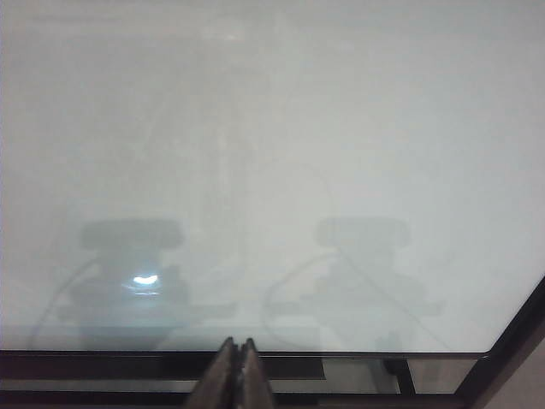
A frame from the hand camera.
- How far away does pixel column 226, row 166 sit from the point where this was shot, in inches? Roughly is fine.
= 11
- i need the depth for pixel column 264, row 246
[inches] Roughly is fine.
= 13
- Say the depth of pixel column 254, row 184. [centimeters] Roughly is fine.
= 30
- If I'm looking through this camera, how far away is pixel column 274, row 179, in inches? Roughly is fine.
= 12
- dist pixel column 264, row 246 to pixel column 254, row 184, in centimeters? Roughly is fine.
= 6
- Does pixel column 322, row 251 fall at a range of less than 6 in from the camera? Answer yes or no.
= no
